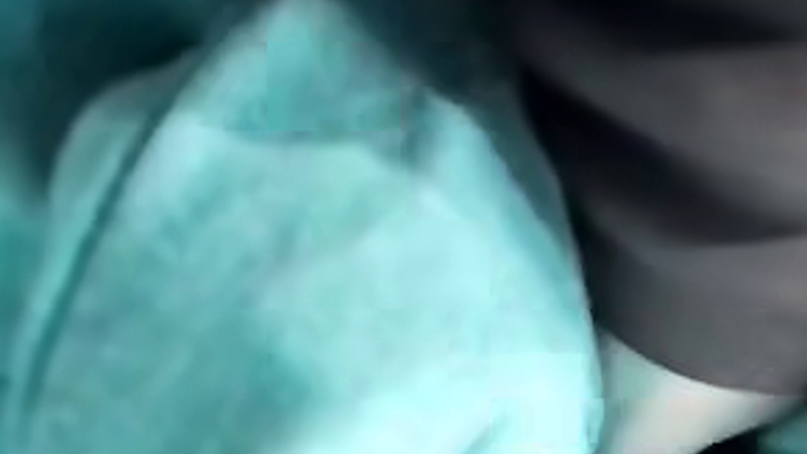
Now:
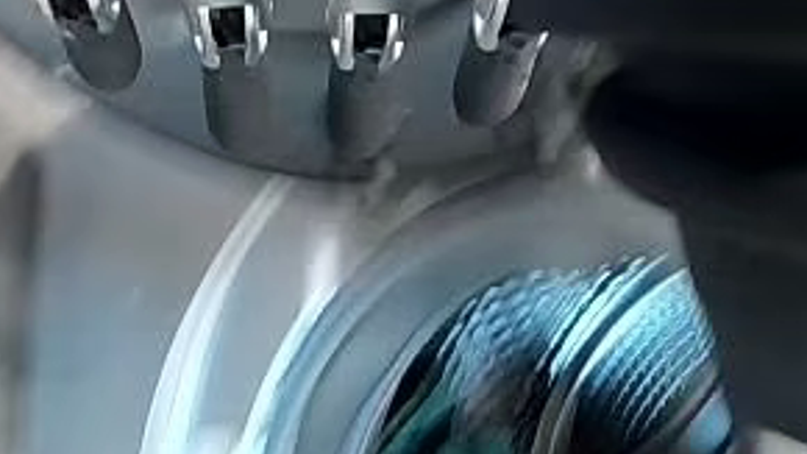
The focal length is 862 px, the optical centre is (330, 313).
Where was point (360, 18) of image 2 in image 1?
moved
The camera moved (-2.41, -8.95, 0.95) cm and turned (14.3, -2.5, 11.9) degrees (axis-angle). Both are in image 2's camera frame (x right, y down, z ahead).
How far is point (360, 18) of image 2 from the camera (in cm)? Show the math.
Match in image 1: it moved, so can't triangulate
Depth ≈ 13.9 cm
